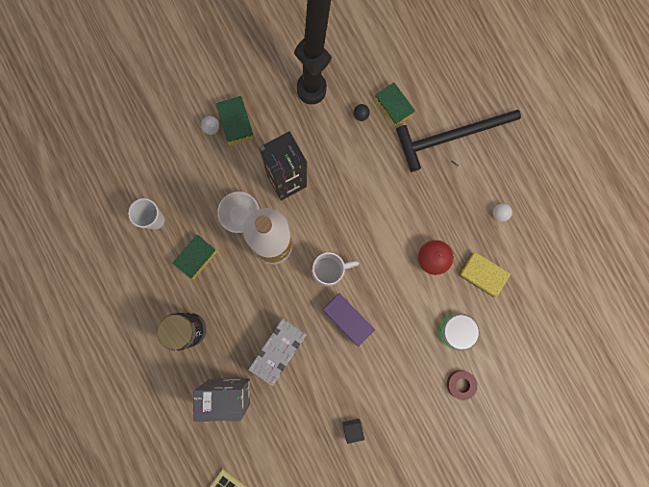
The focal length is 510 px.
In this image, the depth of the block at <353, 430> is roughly 111.6 centimetres.
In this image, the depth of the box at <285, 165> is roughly 101.3 centimetres.
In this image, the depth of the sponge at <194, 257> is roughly 115.7 centimetres.
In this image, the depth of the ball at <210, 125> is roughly 119.3 centimetres.
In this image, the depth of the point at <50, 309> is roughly 116.3 centimetres.
